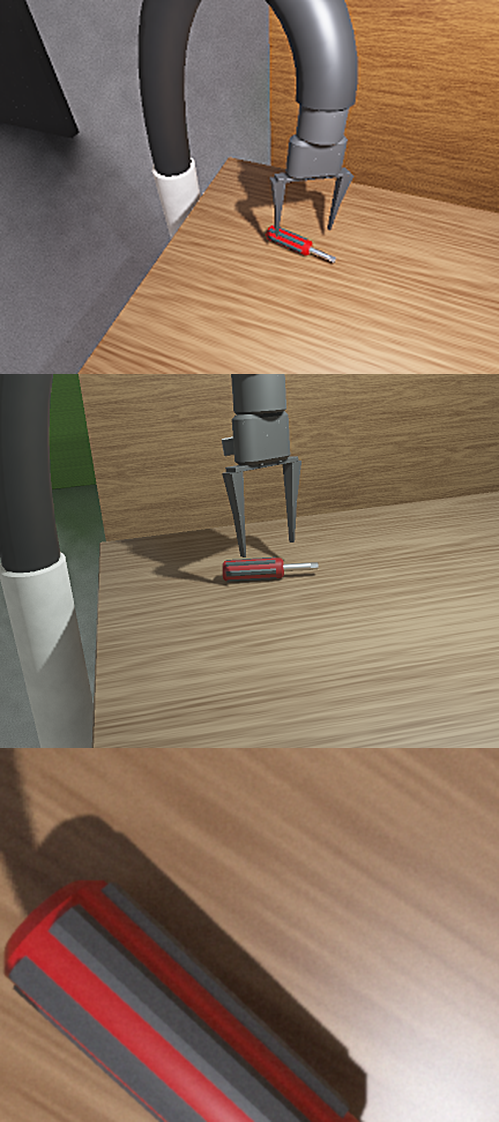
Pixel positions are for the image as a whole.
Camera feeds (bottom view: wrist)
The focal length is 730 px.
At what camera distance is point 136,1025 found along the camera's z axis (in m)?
0.134

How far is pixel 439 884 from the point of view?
0.143m

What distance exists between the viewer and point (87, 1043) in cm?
13.6

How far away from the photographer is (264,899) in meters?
0.151

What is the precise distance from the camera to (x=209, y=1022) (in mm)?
136

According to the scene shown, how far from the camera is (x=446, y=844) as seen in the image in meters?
0.141

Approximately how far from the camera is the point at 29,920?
0.447ft

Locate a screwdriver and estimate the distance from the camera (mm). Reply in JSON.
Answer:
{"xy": [220, 1080], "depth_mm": 133}

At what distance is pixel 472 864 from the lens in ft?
0.461
